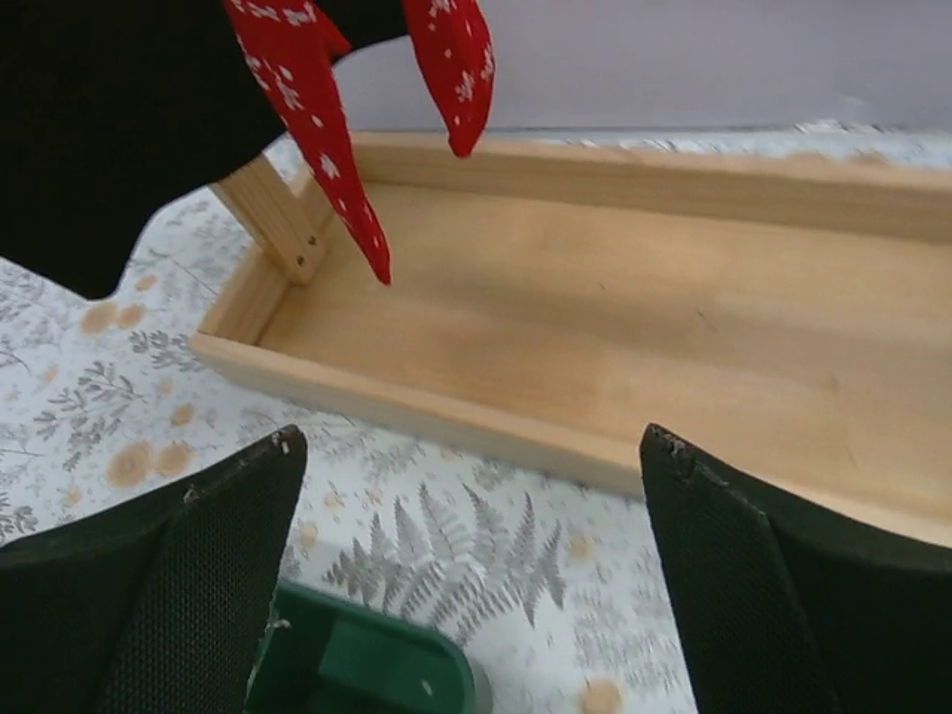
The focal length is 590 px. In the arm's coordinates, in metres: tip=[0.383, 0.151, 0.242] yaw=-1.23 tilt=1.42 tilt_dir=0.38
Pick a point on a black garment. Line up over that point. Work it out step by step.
Black garment: at (104, 134)
Where the gripper would land: (572, 595)
Gap right in the image ~ -0.190 m
Gap up in the image ~ 0.184 m
Image right, in the arm's axes = (cos(yaw), sin(yaw)) = (cos(-1.23), sin(-1.23)) = (0.334, -0.942)
Image up, in the arm's axes = (-sin(yaw), cos(yaw)) = (0.942, 0.334)
Move = gap right * image right + gap up * image up = -0.190 * (0.334, -0.942) + 0.184 * (0.942, 0.334) = (0.110, 0.240) m
Target = tip + move = (0.383, 0.151) + (0.110, 0.240) = (0.493, 0.391) m
Length of the move = sqrt(0.110**2 + 0.240**2) = 0.264 m
Already lined up (within 0.02 m)? 0.264 >= 0.02, so no
